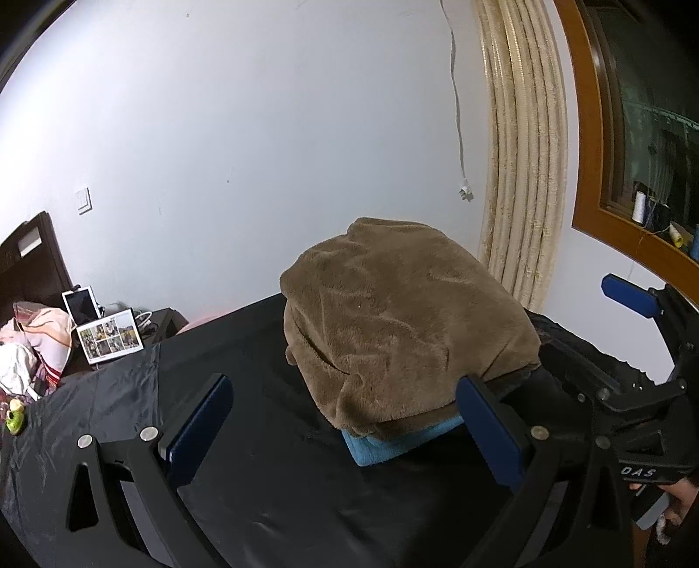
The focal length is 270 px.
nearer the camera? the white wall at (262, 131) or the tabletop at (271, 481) the tabletop
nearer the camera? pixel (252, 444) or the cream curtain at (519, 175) pixel (252, 444)
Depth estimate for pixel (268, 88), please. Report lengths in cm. 68.8 centimeters
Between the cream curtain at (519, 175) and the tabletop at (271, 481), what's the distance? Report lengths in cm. 118.3 centimeters
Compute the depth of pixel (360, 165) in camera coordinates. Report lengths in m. 0.914 meters
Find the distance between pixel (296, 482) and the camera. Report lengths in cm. 21.5 centimeters
